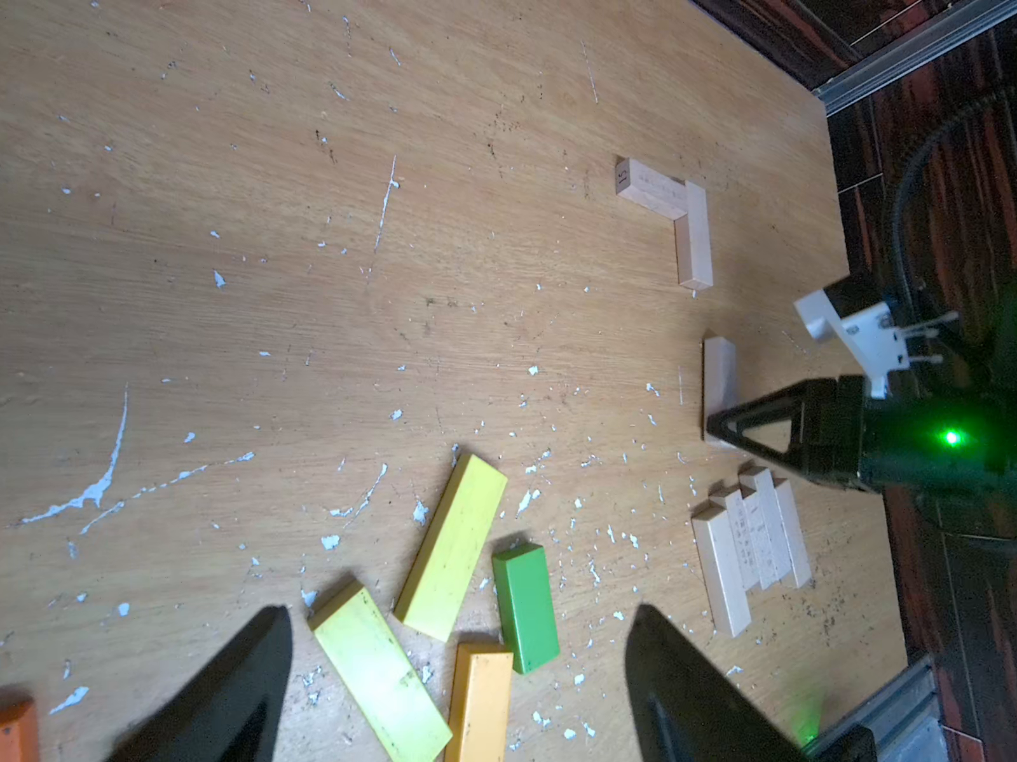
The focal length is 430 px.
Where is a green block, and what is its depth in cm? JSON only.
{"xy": [521, 573], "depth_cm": 25.0}
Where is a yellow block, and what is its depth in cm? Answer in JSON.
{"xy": [441, 575], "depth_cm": 22.7}
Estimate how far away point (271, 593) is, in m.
0.199
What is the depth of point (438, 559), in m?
0.228
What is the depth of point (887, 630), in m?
0.506
